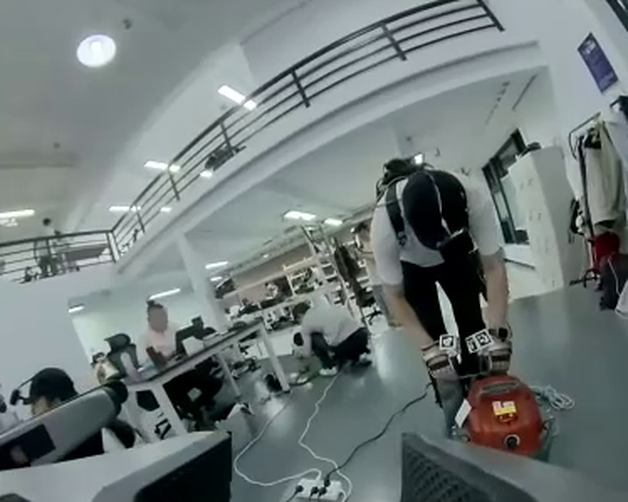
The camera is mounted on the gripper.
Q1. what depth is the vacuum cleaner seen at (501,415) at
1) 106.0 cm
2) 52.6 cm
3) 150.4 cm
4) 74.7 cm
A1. 2

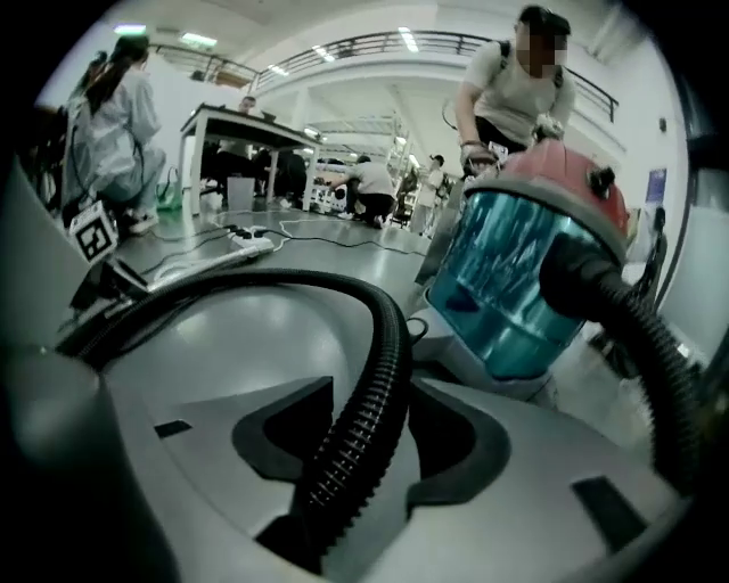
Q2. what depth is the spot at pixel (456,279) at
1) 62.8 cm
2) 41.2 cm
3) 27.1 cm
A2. 3

